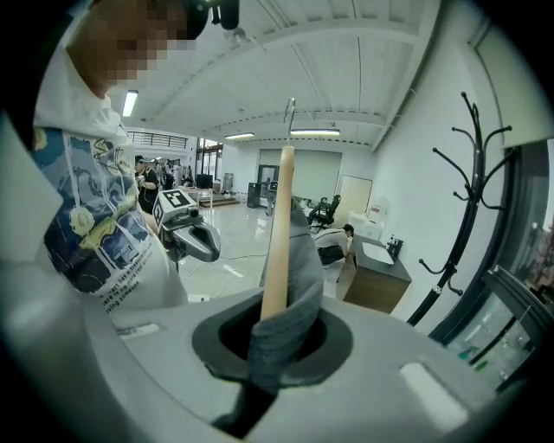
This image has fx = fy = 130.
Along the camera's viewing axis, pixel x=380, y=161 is 2.7m out.
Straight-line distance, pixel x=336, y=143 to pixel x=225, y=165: 4.7m.
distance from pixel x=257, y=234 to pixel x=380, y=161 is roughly 3.6m
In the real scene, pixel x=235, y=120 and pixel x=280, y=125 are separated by 1.3m, point to point.
